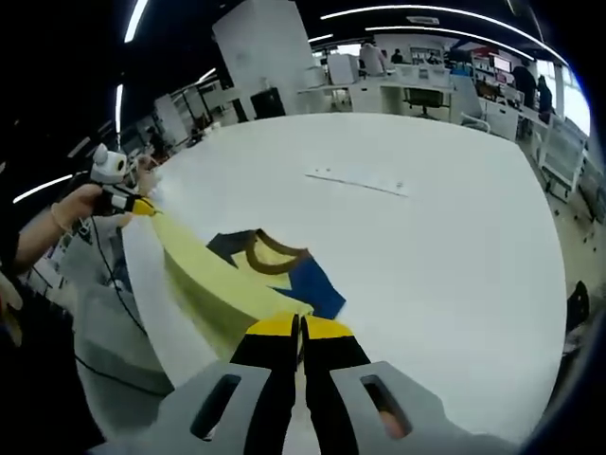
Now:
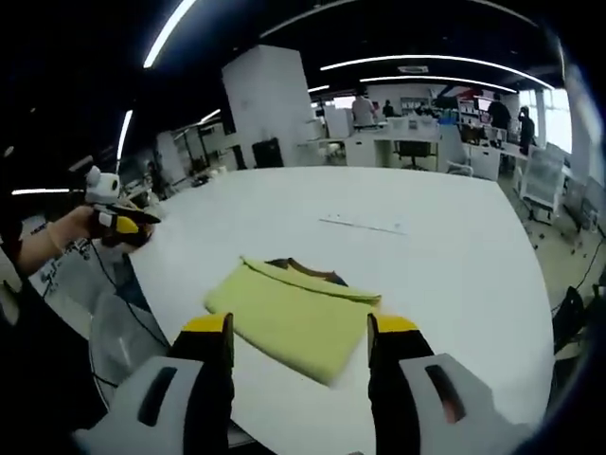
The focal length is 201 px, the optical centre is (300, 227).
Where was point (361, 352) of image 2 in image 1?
hidden
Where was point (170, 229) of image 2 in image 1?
[162, 198]
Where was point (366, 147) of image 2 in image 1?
[372, 93]
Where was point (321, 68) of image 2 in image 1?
[322, 17]
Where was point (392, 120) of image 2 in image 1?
[400, 67]
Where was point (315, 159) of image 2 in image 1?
[318, 106]
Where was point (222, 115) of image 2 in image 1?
[218, 72]
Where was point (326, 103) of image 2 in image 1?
[331, 52]
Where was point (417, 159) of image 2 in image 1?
[428, 109]
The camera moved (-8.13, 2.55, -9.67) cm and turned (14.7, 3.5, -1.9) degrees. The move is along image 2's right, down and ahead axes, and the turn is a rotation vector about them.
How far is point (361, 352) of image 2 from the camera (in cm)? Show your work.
Match in image 1: hidden, so can't triangulate
Estimated depth ≈ 26.7 cm
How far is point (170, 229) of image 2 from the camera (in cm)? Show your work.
Match in image 1: (162, 198)
Lens distortion: too large to triangulate
Estimated depth ≈ 90.8 cm
